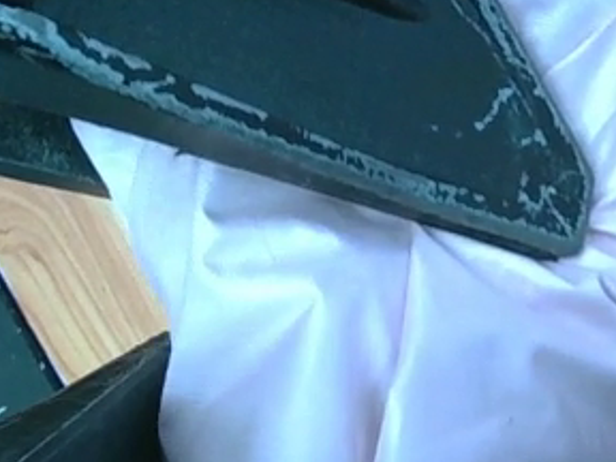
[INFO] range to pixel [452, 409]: 10.3 centimeters
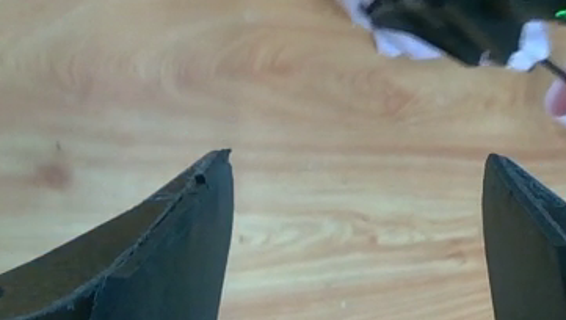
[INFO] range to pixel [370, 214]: 40.8 centimeters
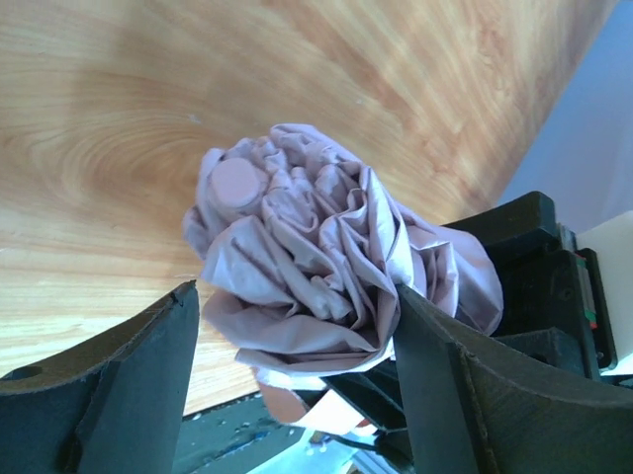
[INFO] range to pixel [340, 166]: 14.0 centimeters
